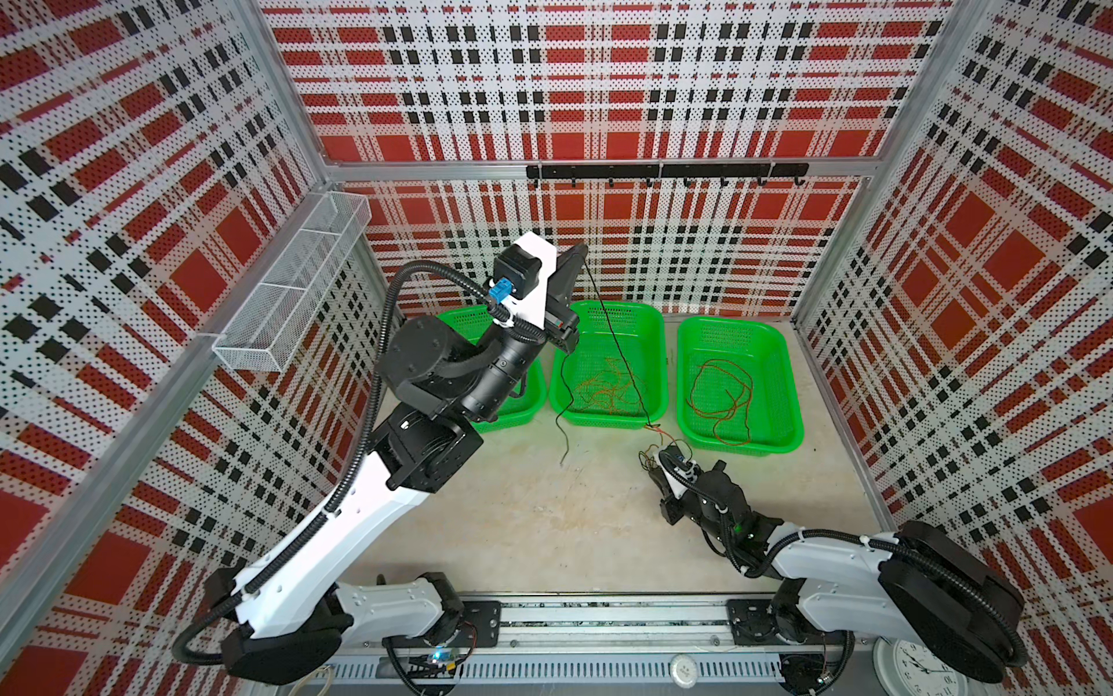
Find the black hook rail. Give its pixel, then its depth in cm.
(574, 173), 89.7 cm
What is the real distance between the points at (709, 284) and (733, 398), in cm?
35.0
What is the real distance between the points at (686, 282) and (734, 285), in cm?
13.7
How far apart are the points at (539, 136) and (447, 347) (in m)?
0.705
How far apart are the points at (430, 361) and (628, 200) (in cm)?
79.9
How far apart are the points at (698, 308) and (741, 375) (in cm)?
26.4
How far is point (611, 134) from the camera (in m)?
0.871
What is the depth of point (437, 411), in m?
0.373
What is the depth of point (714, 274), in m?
1.180
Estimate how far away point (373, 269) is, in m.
1.099
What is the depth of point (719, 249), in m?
1.116
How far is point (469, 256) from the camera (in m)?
1.116
